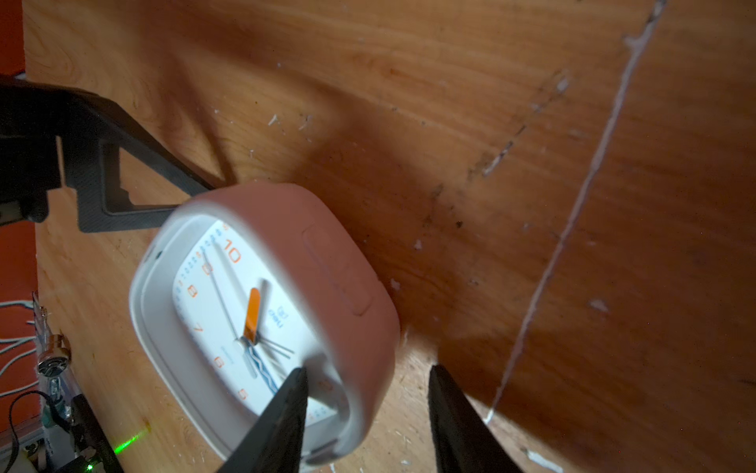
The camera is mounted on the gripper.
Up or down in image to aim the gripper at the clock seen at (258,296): up
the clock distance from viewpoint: 10.7 cm
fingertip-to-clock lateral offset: left: 4.6 cm
